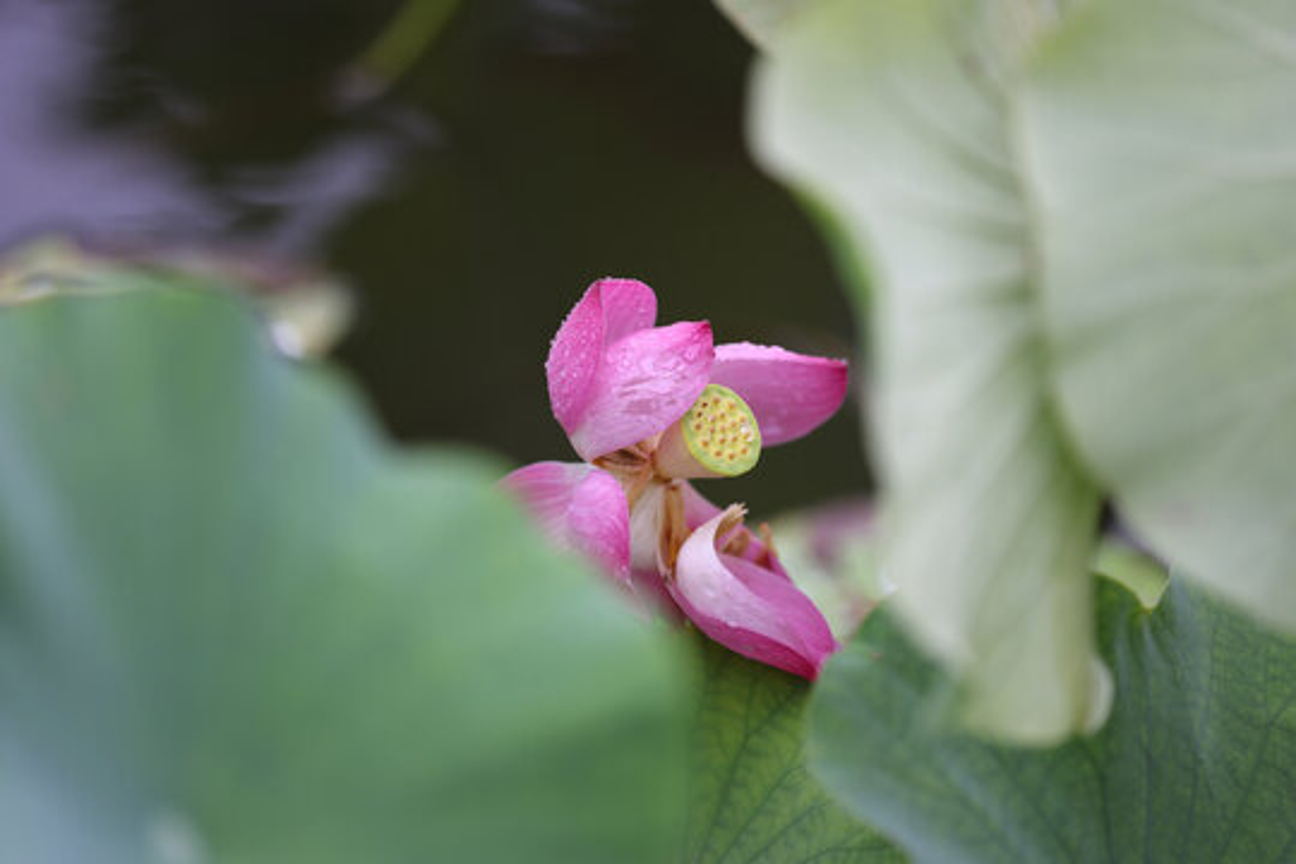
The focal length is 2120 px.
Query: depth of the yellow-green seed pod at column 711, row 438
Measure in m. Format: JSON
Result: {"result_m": 0.755}
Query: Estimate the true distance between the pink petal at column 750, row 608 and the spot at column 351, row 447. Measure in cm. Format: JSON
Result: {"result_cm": 20.5}
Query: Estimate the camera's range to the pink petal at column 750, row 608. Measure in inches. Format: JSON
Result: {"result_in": 29.1}
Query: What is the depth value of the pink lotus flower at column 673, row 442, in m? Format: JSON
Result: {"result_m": 0.761}
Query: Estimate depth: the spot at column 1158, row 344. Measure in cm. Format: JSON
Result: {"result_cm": 61.6}
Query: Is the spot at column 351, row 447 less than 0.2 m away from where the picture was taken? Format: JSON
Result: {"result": false}
